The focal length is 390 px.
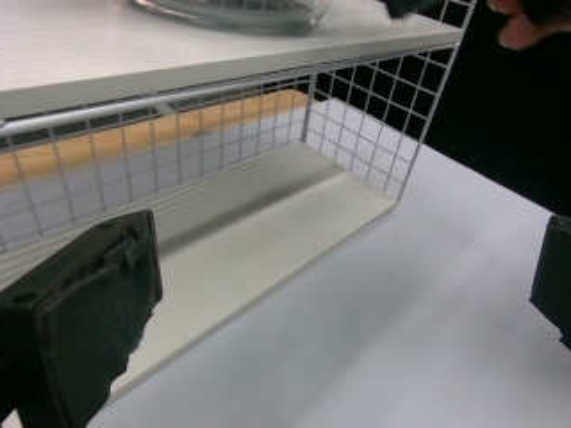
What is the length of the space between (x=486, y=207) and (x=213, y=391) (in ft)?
1.269

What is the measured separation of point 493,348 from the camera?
1.011 ft

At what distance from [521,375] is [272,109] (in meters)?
0.477

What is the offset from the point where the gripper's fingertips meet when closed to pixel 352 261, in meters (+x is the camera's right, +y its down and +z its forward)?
(0.047, 0.038, 0.253)

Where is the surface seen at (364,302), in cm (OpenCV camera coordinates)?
(6.9, 7.6, 32.9)

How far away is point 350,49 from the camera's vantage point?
220 millimetres

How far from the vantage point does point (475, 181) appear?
20.17 inches

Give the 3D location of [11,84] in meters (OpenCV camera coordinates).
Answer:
(-0.083, -0.039, 0.122)

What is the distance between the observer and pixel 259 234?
0.357 metres

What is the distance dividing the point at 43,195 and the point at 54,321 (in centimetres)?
36.8

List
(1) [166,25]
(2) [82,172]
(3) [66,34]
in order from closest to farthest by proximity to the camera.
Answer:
(3) [66,34]
(1) [166,25]
(2) [82,172]

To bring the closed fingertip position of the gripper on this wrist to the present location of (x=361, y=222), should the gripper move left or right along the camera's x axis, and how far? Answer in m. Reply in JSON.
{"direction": "right", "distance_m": 0.061}

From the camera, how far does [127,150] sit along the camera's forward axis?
451mm

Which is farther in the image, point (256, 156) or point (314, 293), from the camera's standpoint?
point (256, 156)

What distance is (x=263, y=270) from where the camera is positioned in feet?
1.066

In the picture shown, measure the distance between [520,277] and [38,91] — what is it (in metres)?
0.418

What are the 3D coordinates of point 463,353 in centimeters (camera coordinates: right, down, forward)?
(14.3, 11.3, 30.1)

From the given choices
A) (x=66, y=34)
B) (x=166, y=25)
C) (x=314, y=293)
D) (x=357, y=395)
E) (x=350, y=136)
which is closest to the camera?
(x=66, y=34)

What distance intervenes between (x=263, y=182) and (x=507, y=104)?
719 mm

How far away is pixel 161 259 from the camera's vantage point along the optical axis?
0.318 metres

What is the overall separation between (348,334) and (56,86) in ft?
0.832

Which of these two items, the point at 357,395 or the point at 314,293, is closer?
the point at 357,395

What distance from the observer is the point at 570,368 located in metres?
0.302

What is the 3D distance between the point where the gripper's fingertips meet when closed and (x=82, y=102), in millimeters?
99

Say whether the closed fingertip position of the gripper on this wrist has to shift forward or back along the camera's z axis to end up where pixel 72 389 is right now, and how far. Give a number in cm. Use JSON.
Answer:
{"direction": "back", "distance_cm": 5.1}

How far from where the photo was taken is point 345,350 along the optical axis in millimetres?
290

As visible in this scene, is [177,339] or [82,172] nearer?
[177,339]
